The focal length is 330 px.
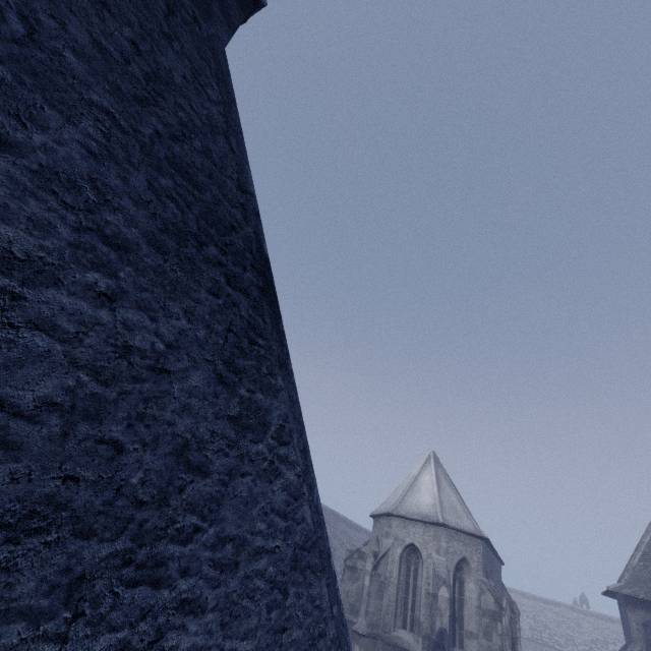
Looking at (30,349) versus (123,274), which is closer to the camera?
(30,349)

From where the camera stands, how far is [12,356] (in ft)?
5.36

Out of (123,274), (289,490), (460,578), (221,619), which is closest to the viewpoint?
(123,274)

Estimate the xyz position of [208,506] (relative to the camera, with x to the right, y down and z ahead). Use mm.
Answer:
(-873, 1342, 2420)

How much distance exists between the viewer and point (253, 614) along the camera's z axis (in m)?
2.63

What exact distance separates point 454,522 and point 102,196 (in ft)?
69.1

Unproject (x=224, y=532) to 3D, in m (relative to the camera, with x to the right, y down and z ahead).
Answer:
(-0.78, 1.59, 2.51)

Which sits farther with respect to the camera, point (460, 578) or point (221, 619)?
point (460, 578)

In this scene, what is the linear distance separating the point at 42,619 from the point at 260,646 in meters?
1.79

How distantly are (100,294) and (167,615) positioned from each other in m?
2.09

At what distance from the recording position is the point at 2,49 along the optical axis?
176cm

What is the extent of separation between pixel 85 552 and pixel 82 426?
2.22 feet

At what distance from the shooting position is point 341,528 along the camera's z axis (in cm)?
3456

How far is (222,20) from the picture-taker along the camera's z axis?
3.28 m

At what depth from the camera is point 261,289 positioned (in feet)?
10.5

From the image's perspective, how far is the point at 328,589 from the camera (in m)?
3.45

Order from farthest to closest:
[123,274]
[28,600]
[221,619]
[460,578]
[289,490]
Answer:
[460,578] > [289,490] > [221,619] > [123,274] > [28,600]

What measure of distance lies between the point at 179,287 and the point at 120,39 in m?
1.79

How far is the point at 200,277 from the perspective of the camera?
262 centimetres

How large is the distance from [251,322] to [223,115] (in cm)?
197

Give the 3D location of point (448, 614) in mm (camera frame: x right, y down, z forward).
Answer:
(5407, 12766, 14359)

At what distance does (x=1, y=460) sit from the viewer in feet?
5.10

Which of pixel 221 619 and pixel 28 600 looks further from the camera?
pixel 221 619
